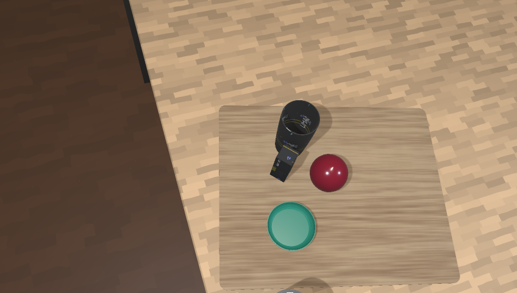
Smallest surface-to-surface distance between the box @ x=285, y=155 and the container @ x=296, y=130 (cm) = 1
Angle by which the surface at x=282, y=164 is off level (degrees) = 89
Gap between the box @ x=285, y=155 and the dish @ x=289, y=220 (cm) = 3
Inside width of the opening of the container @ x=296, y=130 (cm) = 5
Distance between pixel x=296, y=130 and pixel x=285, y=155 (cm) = 10
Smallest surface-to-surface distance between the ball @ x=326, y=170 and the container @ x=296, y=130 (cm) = 2
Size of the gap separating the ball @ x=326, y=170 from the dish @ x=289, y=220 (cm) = 3
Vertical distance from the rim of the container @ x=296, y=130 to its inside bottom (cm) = 9
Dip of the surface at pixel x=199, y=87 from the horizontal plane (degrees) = 0
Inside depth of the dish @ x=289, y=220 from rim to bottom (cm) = 1
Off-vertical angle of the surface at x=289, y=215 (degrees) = 90
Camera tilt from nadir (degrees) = 24
